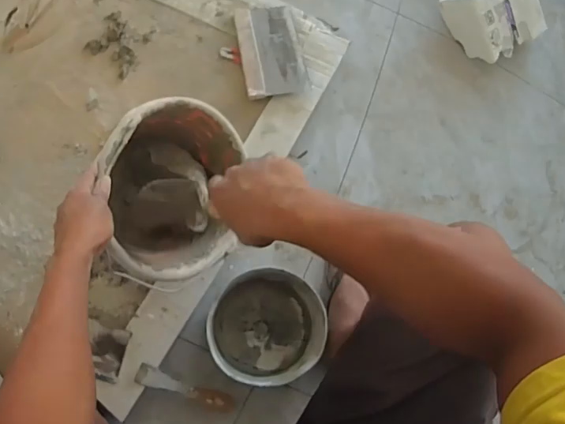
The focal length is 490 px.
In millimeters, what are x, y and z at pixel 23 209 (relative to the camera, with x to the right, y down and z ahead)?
(-444, -2, 753)

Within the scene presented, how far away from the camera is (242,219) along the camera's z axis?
1.389 feet

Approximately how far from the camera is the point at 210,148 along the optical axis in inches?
28.52

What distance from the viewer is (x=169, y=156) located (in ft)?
2.344

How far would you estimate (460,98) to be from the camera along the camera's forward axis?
974 millimetres

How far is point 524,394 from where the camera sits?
256 millimetres

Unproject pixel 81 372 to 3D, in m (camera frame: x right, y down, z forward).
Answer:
(-0.160, 0.135, 0.359)

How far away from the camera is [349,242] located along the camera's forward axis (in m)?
0.359

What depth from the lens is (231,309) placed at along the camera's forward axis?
0.795m

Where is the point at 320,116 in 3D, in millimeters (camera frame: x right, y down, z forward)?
(74, -177, 906)

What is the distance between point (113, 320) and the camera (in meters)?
0.725

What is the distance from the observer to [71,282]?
415mm
